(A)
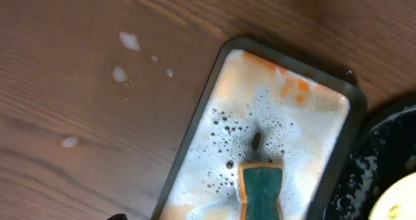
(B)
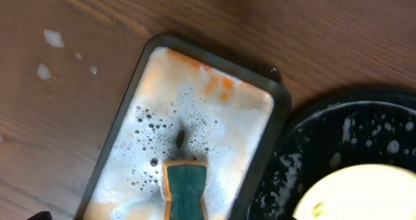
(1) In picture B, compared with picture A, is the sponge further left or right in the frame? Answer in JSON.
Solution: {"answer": "left"}
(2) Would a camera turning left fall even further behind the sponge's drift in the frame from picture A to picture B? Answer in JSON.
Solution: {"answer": "no"}
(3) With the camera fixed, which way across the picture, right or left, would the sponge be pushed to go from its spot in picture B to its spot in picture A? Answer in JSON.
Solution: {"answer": "right"}
